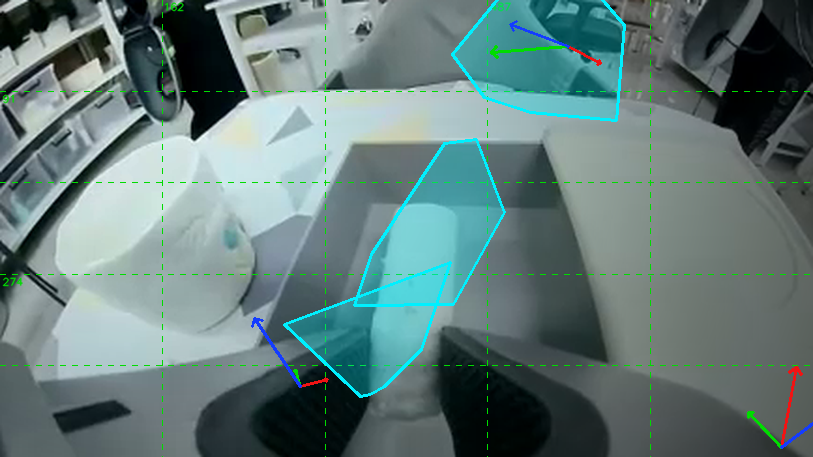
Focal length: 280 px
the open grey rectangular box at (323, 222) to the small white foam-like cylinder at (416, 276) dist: 6.7 cm
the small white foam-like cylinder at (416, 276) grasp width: 3.1 cm
